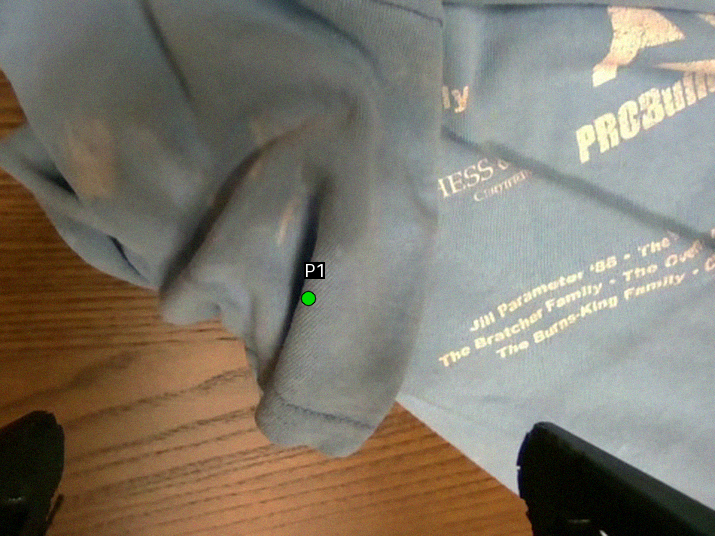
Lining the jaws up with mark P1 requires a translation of 0.4 centimeters right and 1.2 centimeters up.
